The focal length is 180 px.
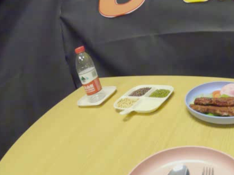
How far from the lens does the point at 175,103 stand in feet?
1.57

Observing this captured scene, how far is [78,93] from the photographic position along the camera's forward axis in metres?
0.82

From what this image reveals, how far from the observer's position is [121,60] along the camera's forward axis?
917mm

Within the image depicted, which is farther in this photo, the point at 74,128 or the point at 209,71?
the point at 209,71

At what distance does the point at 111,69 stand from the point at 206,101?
2.156ft

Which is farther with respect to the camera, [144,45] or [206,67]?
[144,45]

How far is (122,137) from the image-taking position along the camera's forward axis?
40.4 centimetres

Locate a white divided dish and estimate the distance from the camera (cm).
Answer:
[144, 97], 52.5 cm

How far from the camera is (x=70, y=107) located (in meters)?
0.70

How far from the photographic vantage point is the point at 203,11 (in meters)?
0.63

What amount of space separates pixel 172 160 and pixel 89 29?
0.91m

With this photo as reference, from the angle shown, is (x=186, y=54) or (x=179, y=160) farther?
(x=186, y=54)

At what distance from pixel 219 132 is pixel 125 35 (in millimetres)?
703

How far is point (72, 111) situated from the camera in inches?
26.05

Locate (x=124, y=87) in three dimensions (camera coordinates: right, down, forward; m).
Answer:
(0.030, 0.002, 0.700)

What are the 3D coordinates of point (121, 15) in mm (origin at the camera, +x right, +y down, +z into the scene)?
(-36, -407, 847)

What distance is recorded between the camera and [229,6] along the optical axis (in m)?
0.56

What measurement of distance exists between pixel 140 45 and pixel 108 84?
0.24 meters

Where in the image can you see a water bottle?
(88, 74)
